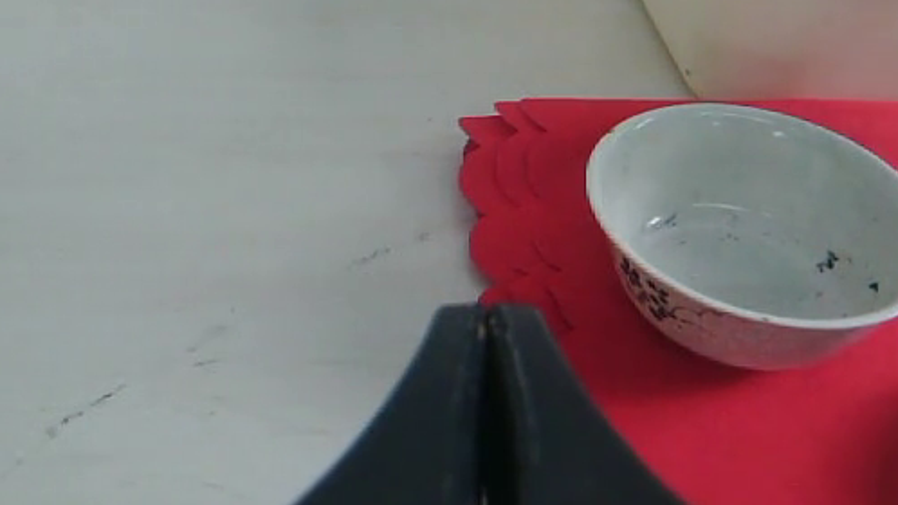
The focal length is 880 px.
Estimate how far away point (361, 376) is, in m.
0.33
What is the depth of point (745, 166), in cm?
37.2
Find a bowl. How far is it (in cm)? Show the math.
Position in the image: (760, 229)
Edge pixels: (623, 281), (890, 167)
Size in pixels = sqrt((890 - 623)^2 + (281 - 167)^2) = 290 px
Real size: about 11.2 cm
Distance from the camera = focal length * real size / size in pixels = 880 * 11.2 / 290 = 34.0 cm
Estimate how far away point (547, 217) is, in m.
0.39
